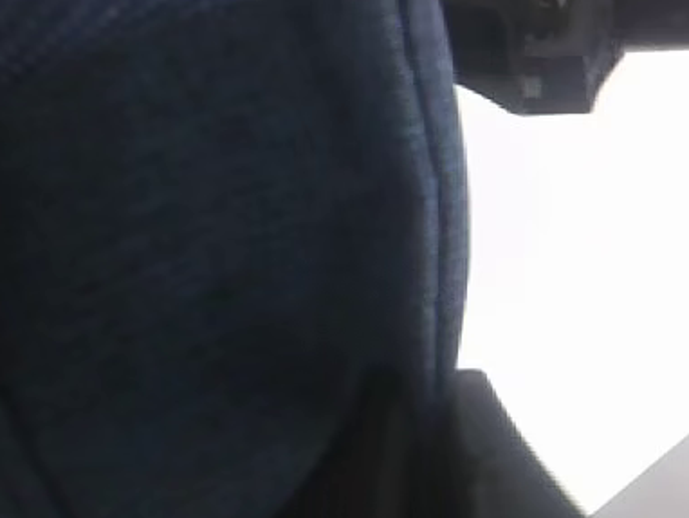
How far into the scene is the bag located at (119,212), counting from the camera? Depth: 9.8 centimeters.
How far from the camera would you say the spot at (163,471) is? It's roughly 10.9 centimeters from the lens.
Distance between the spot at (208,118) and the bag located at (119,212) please About 1.4 centimeters, straight-line.
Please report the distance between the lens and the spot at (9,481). It's roughly 10.4 centimeters from the lens.
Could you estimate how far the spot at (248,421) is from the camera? 10.9 centimeters, roughly.
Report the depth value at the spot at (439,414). Its depth is about 10.4 centimeters.
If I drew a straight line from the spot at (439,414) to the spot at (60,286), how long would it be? Looks like 4.5 centimeters.
